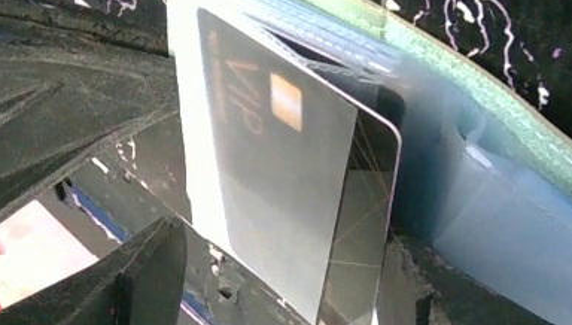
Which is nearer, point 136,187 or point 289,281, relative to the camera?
point 289,281

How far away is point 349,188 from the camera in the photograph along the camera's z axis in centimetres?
13.4

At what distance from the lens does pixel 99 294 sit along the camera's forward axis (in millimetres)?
96

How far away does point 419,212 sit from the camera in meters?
0.129

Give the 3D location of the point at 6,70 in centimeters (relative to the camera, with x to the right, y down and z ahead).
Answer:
(-6.3, -2.1, 14.7)

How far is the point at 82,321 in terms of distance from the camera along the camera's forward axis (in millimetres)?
86

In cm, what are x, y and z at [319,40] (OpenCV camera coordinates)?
(0.7, -2.4, 12.5)

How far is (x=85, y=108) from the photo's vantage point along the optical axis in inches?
6.39

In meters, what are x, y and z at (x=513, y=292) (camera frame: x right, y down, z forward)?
(0.042, 0.024, 0.118)

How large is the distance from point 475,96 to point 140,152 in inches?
6.26

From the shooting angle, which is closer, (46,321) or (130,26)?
(46,321)

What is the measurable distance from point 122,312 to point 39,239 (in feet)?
1.411

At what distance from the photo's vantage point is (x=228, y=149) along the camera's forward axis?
166mm

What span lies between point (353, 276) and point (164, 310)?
45 mm

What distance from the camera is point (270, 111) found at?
14.3 cm

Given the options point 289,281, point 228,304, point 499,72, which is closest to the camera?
point 499,72

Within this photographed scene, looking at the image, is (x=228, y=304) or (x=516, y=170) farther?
(x=228, y=304)

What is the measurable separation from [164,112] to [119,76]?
0.057ft

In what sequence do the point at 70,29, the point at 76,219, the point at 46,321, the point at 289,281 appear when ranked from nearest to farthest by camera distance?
the point at 46,321 → the point at 70,29 → the point at 289,281 → the point at 76,219

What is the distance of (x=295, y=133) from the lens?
0.456 ft

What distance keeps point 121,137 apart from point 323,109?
69 millimetres

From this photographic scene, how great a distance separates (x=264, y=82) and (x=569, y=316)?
7.5 centimetres

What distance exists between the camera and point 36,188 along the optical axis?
168mm
